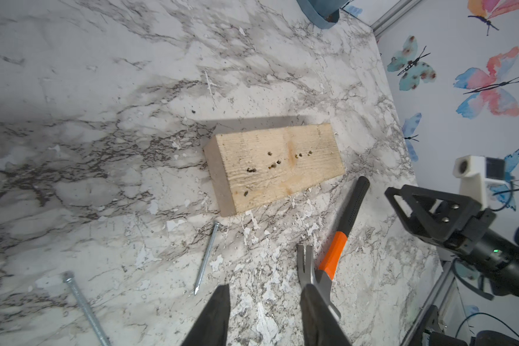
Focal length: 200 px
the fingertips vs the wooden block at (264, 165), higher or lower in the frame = Lower.
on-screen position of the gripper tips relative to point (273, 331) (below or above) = Above.
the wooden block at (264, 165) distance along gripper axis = 0.146 metres.
